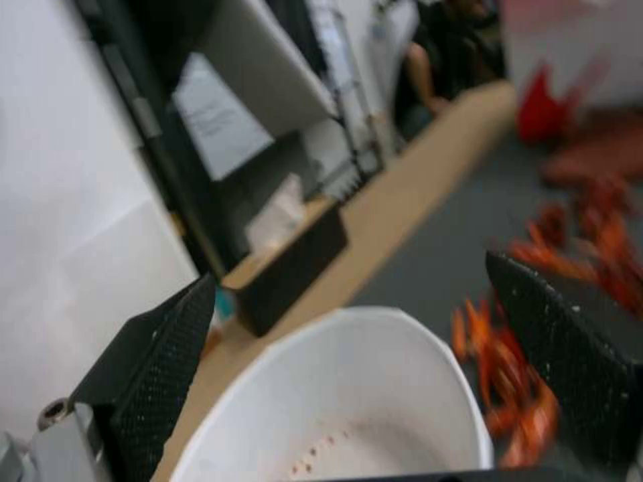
The z-distance from the camera to point (373, 286) is 429 mm.
The z-distance from the camera to point (27, 362) is 508 mm.
The z-distance from the camera to point (440, 251) is 417 mm.
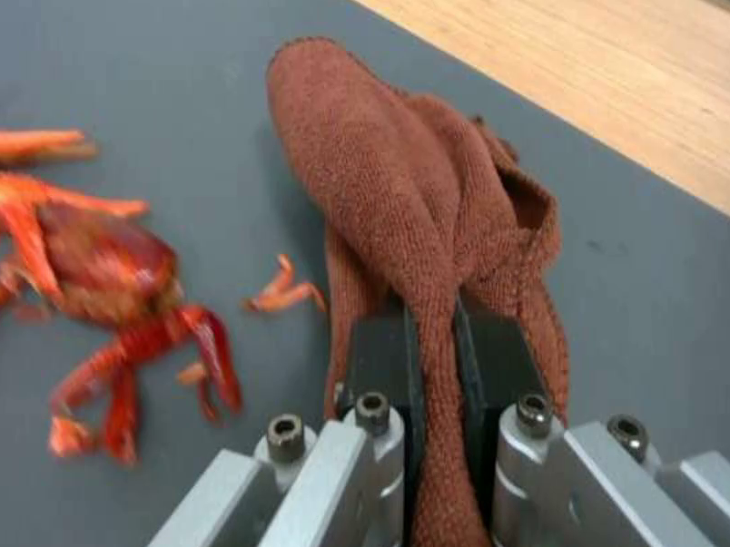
The z-distance from the camera to point (270, 242) is 189 mm.
The z-distance from the camera to point (330, 315) is 174 mm.
The z-distance from the camera to point (18, 377) is 148 mm.
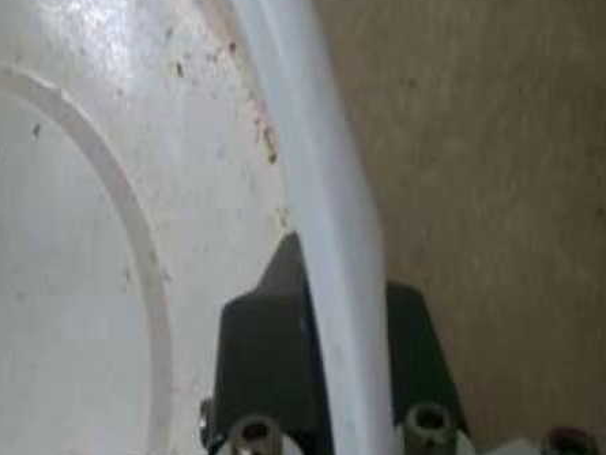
The z-distance from the camera to point (6, 105) is 183 mm.
The z-distance from the camera to point (459, 132) is 735 mm.
The z-distance from the camera to point (599, 60) is 665 mm.
